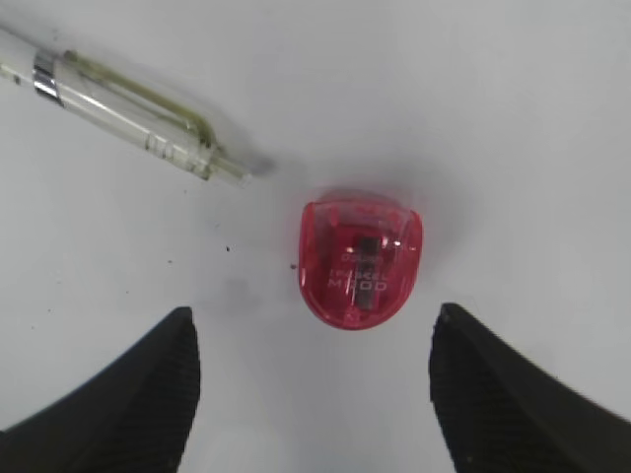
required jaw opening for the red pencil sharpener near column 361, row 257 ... 0.037 meters
